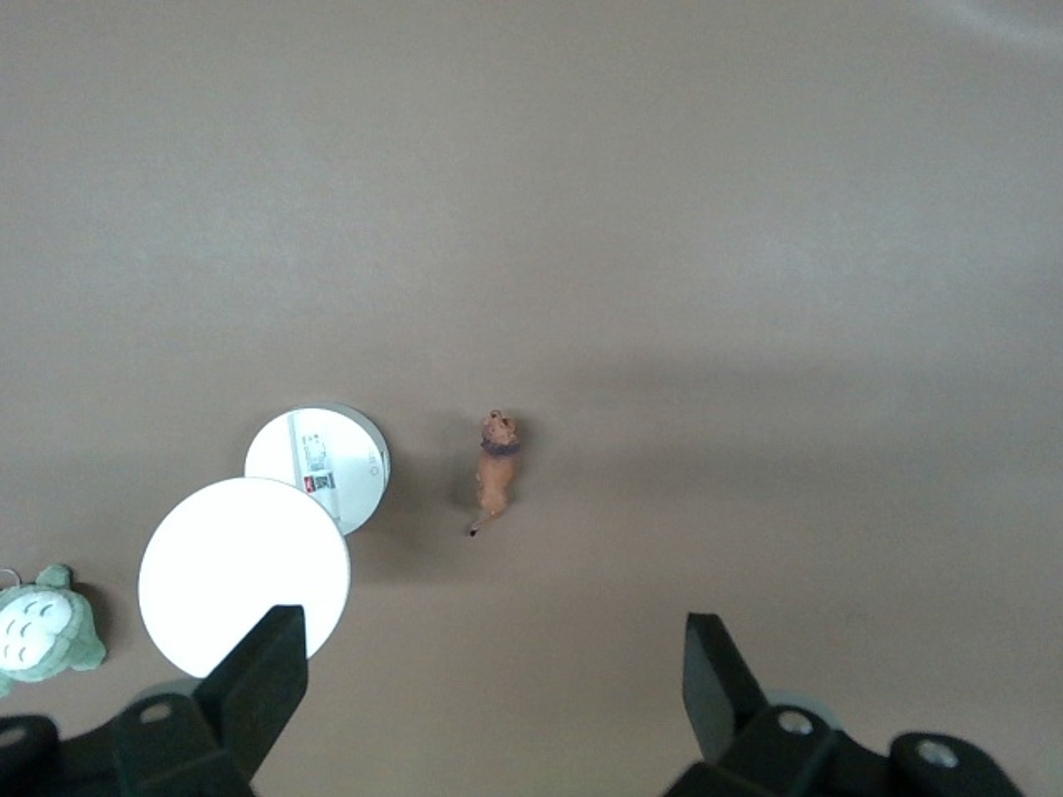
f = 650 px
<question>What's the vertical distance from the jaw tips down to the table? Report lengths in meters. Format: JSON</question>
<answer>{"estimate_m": 0.431}</answer>
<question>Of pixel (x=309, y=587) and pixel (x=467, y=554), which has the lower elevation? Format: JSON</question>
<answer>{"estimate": "pixel (x=467, y=554)"}</answer>
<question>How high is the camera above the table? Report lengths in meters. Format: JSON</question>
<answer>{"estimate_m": 0.583}</answer>
